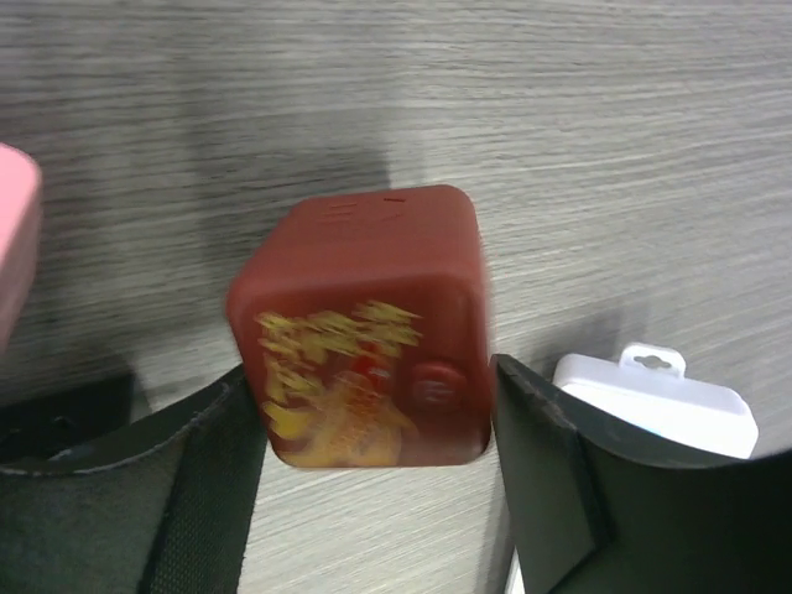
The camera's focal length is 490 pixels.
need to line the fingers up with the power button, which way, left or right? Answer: right
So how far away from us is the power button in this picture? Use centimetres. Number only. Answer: 10.7
